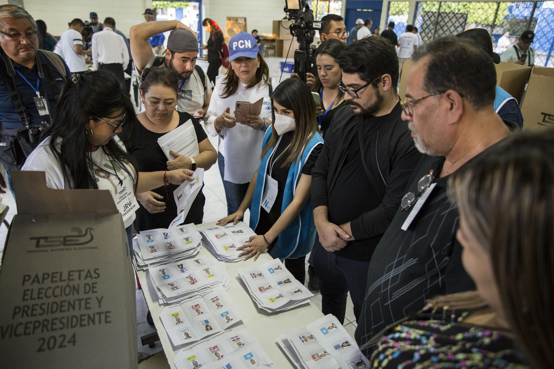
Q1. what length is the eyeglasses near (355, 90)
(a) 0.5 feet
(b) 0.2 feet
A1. (a)

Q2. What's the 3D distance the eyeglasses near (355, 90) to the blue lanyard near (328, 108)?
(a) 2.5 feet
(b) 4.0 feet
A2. (a)

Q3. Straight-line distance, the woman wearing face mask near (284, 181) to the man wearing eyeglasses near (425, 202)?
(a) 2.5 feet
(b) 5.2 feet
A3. (a)

